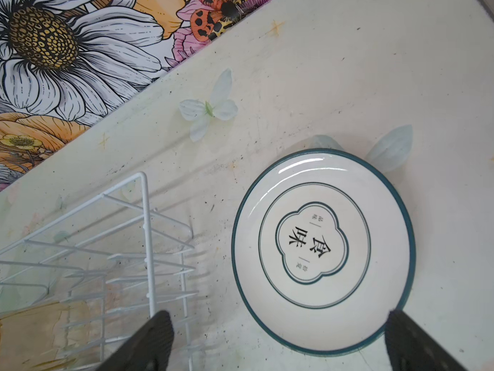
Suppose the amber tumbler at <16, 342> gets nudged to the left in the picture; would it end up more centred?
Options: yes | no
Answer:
no
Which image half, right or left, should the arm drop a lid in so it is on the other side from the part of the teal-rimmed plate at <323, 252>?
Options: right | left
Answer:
left
